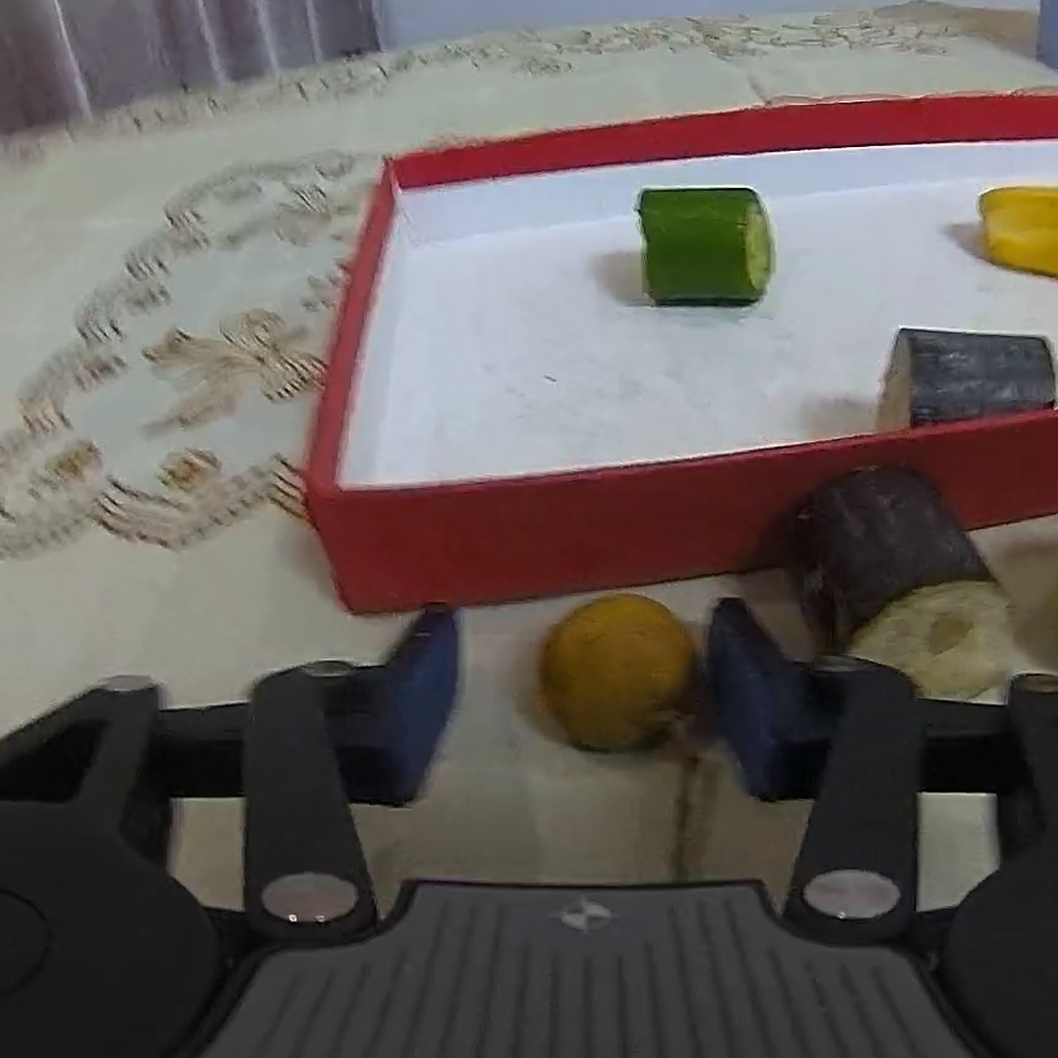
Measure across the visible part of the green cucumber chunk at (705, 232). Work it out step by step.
Real span ≈ 3.4 cm
Edge pixels: (705, 188), (705, 307)
Span in pixels = 307 - 188 = 119 px
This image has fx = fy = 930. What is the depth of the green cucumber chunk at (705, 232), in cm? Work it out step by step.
Distance from the camera = focal length * real span / span in pixels = 930 * 3.4 / 119 = 26.6 cm
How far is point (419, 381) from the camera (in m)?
0.25
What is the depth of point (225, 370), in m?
0.27
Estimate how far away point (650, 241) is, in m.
0.26
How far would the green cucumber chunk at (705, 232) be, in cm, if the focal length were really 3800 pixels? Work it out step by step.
Distance from the camera = focal length * real span / span in pixels = 3800 * 3.4 / 119 = 108.6 cm
